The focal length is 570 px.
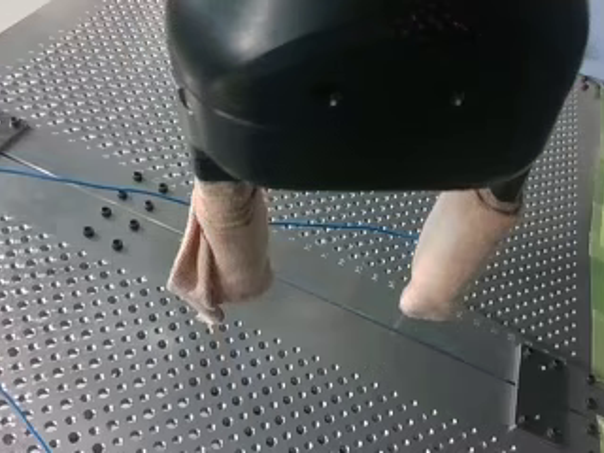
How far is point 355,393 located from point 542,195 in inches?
17.20

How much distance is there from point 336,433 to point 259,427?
68 millimetres

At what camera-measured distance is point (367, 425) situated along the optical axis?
0.50 meters

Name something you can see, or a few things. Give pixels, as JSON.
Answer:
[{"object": "cable", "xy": [93, 185]}]

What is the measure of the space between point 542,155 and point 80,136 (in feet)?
2.09

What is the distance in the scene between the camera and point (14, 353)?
469 millimetres

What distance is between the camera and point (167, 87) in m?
0.73

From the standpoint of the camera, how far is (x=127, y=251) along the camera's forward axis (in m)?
0.56

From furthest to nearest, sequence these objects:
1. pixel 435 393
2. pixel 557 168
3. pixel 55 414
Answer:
pixel 557 168 > pixel 435 393 > pixel 55 414

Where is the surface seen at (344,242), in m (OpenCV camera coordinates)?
(0.047, 0.018, 0.637)

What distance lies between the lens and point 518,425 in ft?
1.76

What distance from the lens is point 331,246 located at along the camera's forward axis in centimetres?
62.8

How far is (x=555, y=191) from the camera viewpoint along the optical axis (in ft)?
2.63

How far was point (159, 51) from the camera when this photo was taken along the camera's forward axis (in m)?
0.77

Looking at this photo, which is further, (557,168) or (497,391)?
(557,168)

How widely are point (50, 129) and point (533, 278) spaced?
574 mm

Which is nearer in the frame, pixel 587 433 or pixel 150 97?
pixel 587 433

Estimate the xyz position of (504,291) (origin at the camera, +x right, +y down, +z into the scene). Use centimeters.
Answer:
(23.2, 7.4, 65.0)
